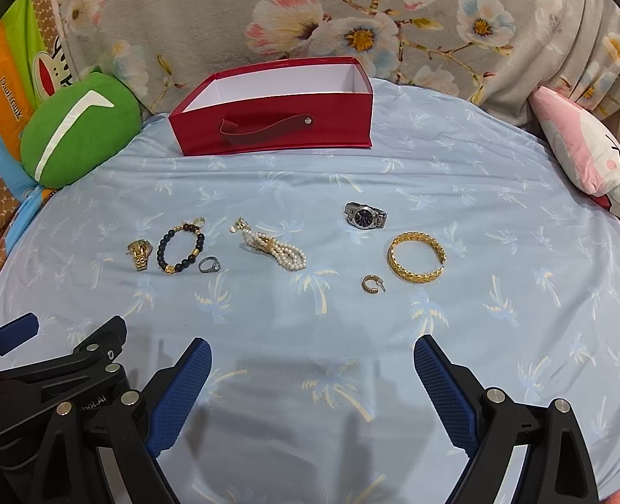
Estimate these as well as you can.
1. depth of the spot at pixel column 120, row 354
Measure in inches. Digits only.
7.3
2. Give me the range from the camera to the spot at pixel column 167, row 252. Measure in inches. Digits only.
10.5
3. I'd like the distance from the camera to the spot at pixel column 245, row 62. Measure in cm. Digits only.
51.9
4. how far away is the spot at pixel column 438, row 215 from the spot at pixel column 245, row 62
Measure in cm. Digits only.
56.6
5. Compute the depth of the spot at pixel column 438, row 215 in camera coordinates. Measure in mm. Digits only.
288
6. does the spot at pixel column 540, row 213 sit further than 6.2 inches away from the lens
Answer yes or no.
yes
